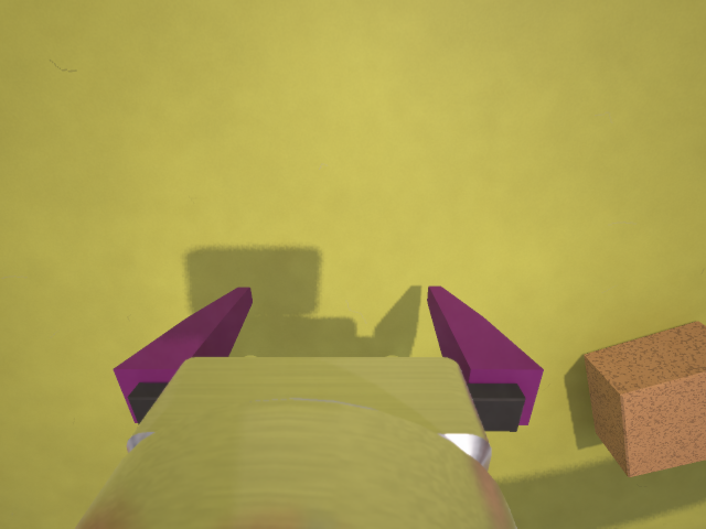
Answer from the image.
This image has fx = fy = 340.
Q: From where this photo was taken, how far away is the box at (651, 399)? In centimetres, please. Just the number.
A: 15.4
Q: What's the z-distance of the spot at pixel (356, 30) from the camera? In centimetres, please. Just the number.
A: 11.5
Q: Along the viewing direction, how far away is the spot at pixel (519, 83)? In centimetres, please. Just the number.
A: 12.2
